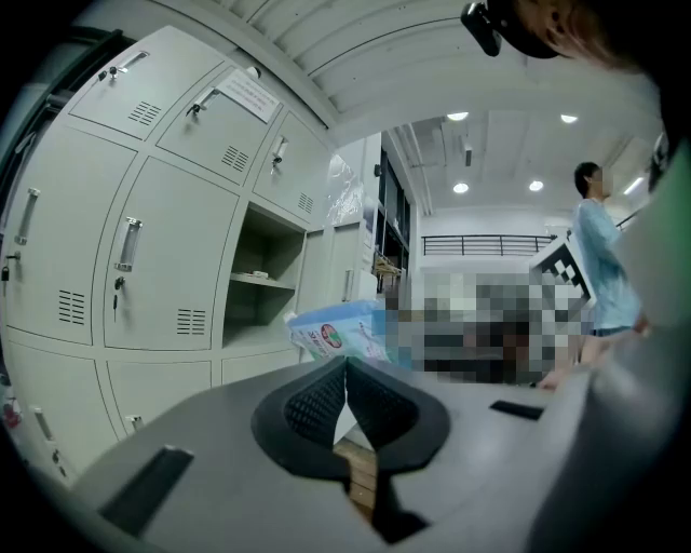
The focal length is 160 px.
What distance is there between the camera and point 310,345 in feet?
0.66

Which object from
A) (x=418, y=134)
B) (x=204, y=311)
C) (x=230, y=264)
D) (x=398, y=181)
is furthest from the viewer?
(x=398, y=181)

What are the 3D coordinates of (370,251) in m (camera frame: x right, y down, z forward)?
(0.383, -0.381, 2.395)

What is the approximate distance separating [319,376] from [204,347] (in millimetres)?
437

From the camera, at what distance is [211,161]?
0.30 m

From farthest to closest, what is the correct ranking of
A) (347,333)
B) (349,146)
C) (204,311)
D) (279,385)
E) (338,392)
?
(349,146) > (204,311) > (347,333) > (338,392) > (279,385)

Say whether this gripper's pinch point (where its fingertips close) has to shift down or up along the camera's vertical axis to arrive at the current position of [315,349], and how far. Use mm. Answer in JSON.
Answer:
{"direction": "down", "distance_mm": 41}

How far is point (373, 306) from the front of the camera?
0.16 metres

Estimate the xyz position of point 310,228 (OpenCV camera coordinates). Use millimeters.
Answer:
(-138, -191, 624)

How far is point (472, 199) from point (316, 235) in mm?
7242

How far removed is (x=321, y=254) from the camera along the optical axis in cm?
54.0

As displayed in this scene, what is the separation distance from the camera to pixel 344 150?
166.7 cm

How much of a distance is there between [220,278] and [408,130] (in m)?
5.03

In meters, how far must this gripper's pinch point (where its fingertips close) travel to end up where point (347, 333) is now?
0.06

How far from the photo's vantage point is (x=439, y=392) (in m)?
0.06

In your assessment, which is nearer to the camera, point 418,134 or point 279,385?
point 279,385

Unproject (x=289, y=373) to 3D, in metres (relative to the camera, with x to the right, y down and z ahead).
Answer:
(-0.030, 0.052, 0.078)

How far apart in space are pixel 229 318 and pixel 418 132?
213.65 inches

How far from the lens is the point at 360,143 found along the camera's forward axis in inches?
76.65

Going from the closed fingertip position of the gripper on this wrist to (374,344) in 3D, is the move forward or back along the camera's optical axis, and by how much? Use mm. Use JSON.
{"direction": "forward", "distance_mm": 50}

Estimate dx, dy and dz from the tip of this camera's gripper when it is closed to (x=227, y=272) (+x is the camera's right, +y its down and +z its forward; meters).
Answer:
(-0.317, -0.064, 0.263)

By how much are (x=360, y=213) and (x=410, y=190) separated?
5.12 meters

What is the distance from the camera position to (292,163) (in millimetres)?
520

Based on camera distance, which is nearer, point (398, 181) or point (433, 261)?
point (398, 181)

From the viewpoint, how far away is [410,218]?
228.54 inches

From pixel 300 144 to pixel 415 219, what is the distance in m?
6.15

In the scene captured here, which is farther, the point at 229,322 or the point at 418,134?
the point at 418,134
